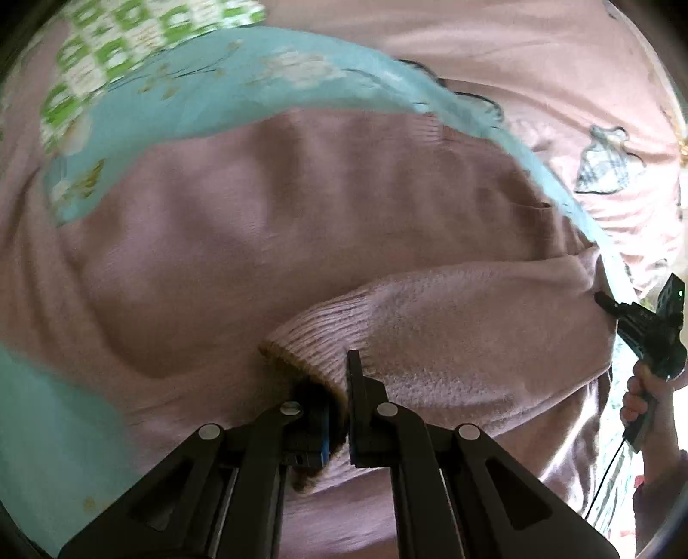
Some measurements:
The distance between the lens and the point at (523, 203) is 19.5 cm.
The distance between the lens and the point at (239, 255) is 12.9 cm.
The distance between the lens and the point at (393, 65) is 22.2 cm.
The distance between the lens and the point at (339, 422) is 8.6 cm.
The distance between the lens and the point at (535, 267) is 17.1 cm.
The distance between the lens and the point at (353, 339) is 11.8 cm.
